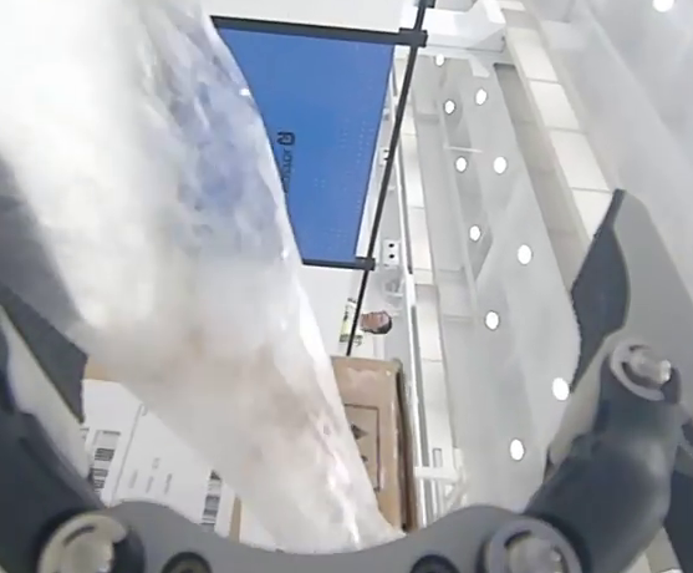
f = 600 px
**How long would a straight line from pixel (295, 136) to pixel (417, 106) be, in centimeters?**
Roughly 505.1 cm in a straight line.

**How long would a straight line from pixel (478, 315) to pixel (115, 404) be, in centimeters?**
Roughly 685.2 cm in a straight line.

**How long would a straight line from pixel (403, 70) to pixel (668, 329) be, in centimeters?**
Roughly 262.0 cm in a straight line.

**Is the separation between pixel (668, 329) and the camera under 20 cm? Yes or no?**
yes

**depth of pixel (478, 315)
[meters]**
Roughly 6.904 m from the viewpoint.

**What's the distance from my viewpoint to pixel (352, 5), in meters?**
2.203 m or so.

